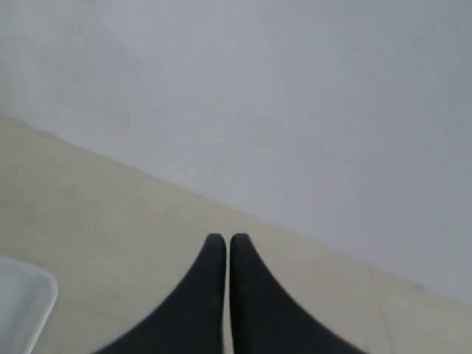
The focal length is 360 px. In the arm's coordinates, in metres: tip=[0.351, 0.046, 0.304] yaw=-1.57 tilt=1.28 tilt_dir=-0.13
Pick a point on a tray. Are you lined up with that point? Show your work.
Tray: pixel (22, 302)
Going straight down, the gripper lands: below the image
Error right in the image ≈ -0.093 m
Error up in the image ≈ 0.130 m
Image right, in the arm's axes = (cos(yaw), sin(yaw)) = (cos(-1.57), sin(-1.57)) = (0.001, -1.000)
Image up, in the arm's axes = (-sin(yaw), cos(yaw)) = (1.000, 0.001)
Move = error right × image right + error up × image up = -0.093 × (0.001, -1.000) + 0.130 × (1.000, 0.001) = (0.130, 0.093) m
Goal = tip + move = (0.351, 0.046) + (0.130, 0.093) = (0.481, 0.139) m
Distance to move = √(0.130² + 0.093²) = 0.160 m
Lined up (within 0.02 m)? 0.160 ≥ 0.02, so no
